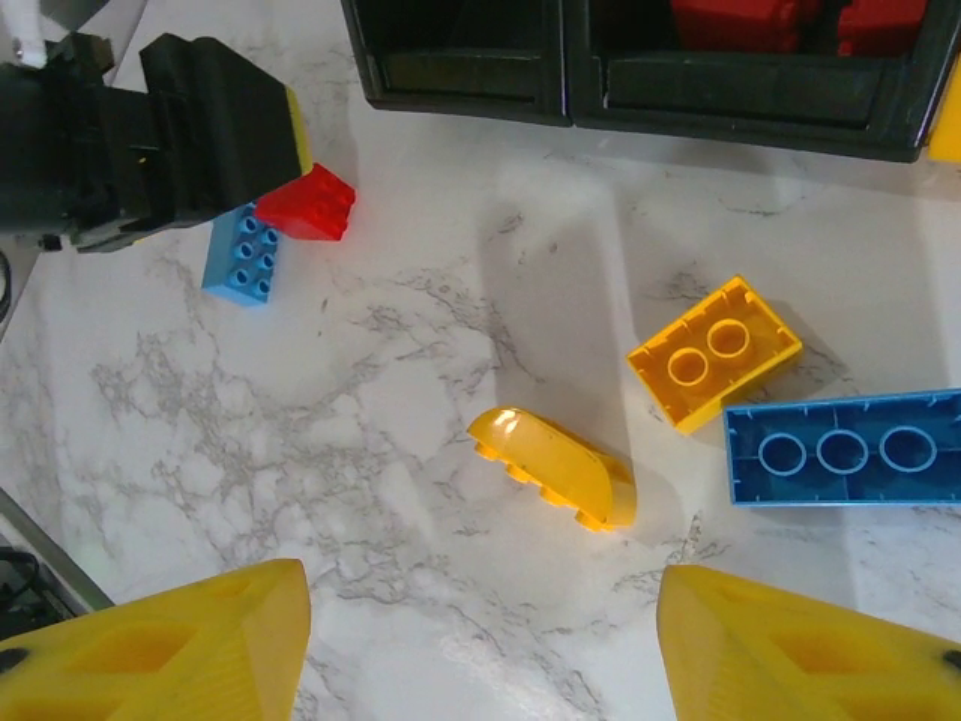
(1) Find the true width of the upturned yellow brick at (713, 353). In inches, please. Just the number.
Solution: 1.3
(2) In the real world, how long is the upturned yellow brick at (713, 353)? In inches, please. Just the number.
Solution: 1.9
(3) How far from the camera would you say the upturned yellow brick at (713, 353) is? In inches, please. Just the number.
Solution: 7.8
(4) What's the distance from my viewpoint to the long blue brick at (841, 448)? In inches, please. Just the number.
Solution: 6.9
